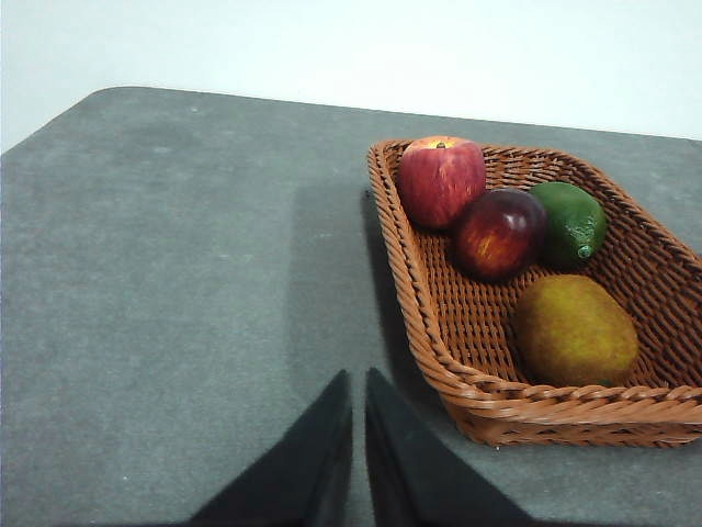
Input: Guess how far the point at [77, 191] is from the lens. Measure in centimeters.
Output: 42 centimeters.
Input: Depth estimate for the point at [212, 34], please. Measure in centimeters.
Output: 63 centimeters.
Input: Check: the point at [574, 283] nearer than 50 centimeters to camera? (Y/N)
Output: Y.
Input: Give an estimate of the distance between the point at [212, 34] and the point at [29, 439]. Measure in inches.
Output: 22 inches.
